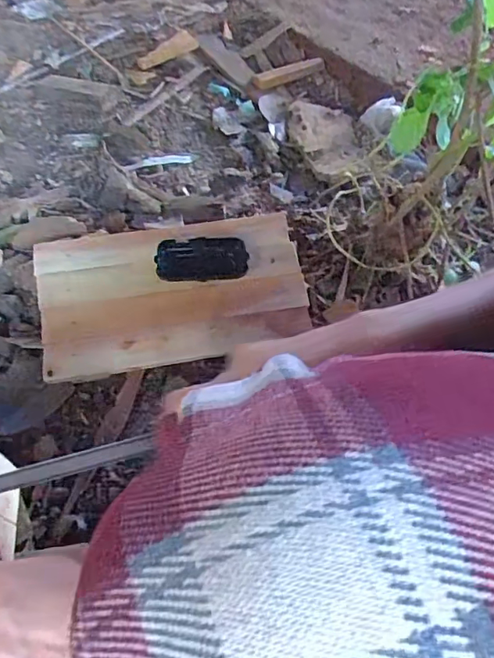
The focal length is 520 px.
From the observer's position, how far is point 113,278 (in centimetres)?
64.7

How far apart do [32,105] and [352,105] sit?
0.652 m

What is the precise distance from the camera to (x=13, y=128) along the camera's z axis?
1.008 meters

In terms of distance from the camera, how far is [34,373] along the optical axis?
25.74 inches

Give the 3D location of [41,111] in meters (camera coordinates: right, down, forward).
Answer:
(-0.410, -0.434, 1.033)

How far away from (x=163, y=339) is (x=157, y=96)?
0.698 metres

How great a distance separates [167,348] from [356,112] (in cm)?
72.6

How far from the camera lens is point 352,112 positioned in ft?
3.507

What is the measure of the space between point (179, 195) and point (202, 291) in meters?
0.259

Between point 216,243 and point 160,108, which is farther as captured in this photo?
point 160,108

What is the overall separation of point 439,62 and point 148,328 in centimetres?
92.7

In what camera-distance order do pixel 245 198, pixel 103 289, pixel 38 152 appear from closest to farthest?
pixel 103 289 → pixel 245 198 → pixel 38 152

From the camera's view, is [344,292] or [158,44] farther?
[158,44]

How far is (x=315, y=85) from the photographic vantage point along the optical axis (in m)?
1.127

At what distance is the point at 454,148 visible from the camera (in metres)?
0.573

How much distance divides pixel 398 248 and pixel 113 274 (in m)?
0.375

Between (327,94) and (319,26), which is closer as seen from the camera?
(327,94)

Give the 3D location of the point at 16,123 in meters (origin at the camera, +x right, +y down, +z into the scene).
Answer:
(-0.452, -0.404, 1.017)

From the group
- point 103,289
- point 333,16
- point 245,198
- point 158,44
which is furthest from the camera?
point 333,16

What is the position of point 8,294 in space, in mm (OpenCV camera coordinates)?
(-335, -49, 727)

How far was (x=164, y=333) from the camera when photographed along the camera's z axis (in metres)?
0.621

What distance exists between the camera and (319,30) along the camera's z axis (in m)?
1.243

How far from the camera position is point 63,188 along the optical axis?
2.874ft
